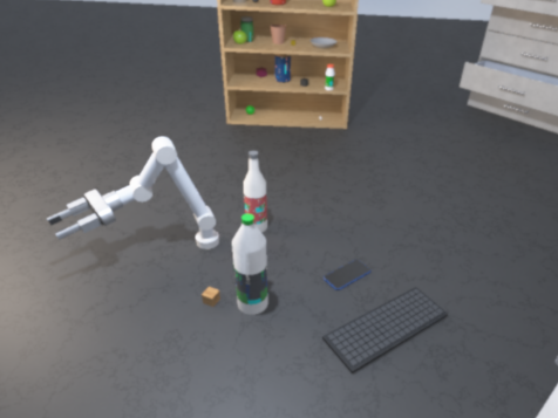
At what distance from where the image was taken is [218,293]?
1258mm

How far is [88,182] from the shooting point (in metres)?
1.840

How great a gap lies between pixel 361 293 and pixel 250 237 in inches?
16.70

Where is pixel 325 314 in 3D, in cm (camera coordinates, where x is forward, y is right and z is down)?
(122.0, 13.5, 30.7)

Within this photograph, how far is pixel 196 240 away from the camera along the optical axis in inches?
58.36

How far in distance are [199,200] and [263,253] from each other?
0.358m

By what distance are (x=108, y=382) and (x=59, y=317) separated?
286 millimetres

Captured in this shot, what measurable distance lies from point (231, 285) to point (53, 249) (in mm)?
623

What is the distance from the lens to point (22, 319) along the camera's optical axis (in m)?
1.230

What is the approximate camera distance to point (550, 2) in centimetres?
195.1

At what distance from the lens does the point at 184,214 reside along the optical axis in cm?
164.1

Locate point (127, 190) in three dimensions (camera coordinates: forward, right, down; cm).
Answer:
(133.8, -45.6, -5.5)

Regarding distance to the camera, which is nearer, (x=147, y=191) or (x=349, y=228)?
(x=147, y=191)

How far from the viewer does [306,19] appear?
2.254m

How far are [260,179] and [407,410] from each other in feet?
2.710

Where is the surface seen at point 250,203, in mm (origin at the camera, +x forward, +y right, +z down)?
(1474, -96, -19)

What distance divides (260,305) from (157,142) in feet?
1.800

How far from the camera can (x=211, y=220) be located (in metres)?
1.416

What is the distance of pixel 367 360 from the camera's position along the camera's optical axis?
3.513 feet
